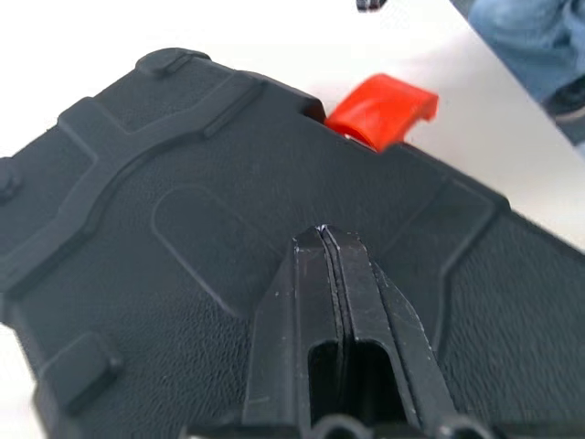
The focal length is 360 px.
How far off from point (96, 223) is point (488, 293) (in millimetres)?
120

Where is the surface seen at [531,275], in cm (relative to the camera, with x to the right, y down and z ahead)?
(6.3, 1.5, 9.5)

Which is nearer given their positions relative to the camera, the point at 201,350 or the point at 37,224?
the point at 201,350

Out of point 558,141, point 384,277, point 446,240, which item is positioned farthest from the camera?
point 558,141

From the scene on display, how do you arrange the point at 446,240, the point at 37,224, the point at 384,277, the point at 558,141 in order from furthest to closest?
the point at 558,141
the point at 37,224
the point at 446,240
the point at 384,277

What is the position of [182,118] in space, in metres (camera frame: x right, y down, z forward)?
(-0.044, -0.041, 0.145)

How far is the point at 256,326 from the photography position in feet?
0.211

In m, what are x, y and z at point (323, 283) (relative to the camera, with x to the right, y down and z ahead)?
(0.006, 0.012, 0.068)

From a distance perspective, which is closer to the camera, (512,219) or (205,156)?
(512,219)

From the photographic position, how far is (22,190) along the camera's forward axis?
135mm

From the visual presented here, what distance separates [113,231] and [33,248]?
2.8 centimetres

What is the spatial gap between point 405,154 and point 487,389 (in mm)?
73

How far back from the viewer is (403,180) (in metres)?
0.115

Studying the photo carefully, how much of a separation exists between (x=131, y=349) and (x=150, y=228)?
0.039 m

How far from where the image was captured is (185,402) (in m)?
0.083

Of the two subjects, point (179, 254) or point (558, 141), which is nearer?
point (179, 254)

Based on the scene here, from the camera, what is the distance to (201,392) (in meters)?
0.084

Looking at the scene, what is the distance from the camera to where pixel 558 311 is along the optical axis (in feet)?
0.293

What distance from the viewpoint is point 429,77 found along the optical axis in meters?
0.227

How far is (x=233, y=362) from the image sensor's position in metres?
0.087

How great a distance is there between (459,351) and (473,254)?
2.7 cm

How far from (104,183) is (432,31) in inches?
9.40

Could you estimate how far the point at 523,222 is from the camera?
103mm
